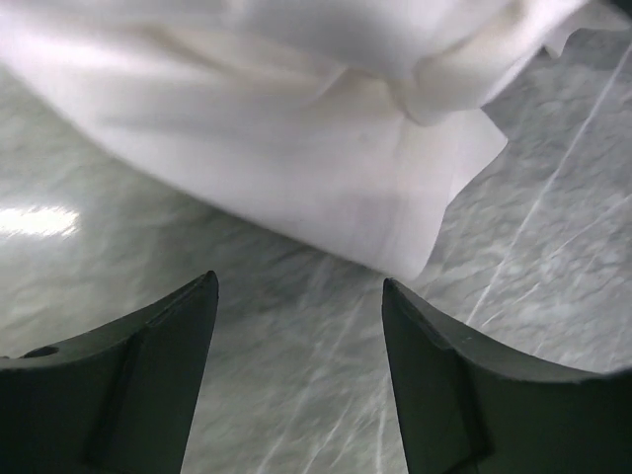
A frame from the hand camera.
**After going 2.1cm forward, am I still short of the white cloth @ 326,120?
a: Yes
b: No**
a

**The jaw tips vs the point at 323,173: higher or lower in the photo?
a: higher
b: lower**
b

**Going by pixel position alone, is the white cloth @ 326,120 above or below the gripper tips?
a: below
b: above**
b

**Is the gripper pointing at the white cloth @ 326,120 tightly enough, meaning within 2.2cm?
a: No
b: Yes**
a

